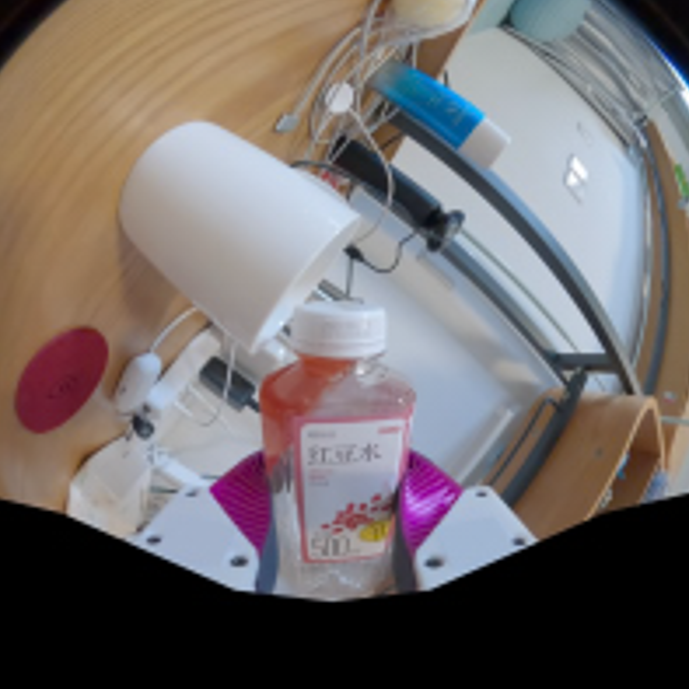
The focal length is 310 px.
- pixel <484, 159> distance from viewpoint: 0.191 m
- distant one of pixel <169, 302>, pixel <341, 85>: Pixel <169, 302>
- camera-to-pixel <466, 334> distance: 0.479 m
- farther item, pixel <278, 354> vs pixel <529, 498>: Pixel <529, 498>
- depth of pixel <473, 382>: 0.484 m
